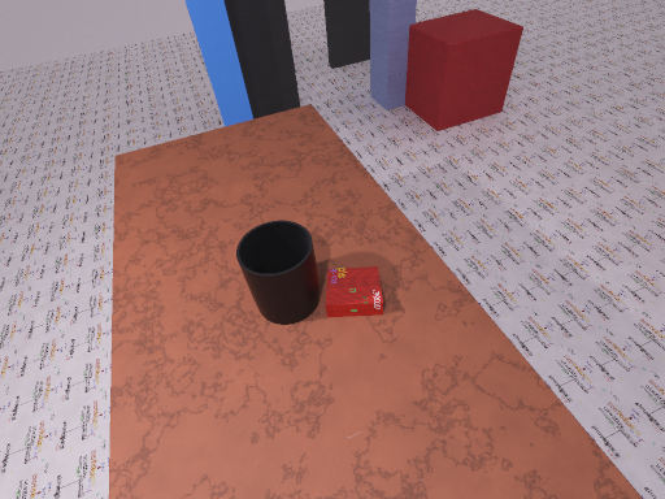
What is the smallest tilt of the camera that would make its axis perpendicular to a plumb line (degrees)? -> 47
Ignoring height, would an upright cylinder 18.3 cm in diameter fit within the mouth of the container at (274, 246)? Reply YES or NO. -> NO.
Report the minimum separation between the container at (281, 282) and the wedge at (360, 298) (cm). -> 1.1
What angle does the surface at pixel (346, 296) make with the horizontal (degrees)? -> 18
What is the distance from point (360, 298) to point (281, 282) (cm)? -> 12.3
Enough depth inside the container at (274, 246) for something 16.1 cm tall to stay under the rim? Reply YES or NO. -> NO.
